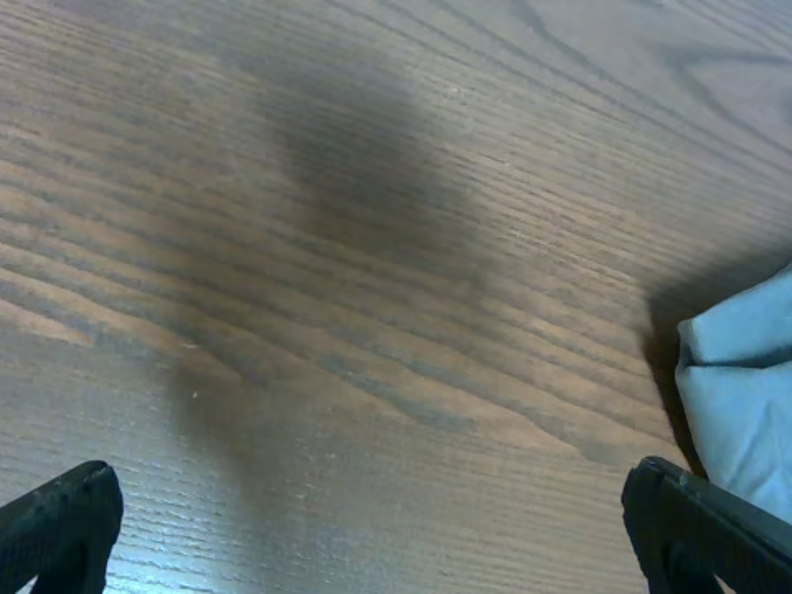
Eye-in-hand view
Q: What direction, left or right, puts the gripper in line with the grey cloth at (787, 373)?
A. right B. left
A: A
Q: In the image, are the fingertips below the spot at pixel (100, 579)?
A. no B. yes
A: A
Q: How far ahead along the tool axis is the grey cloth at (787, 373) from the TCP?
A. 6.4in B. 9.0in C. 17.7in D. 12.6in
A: A
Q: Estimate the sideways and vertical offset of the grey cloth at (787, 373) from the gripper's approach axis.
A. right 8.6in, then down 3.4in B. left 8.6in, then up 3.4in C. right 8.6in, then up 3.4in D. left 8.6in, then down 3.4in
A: A
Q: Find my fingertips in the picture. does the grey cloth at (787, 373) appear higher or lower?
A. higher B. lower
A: A
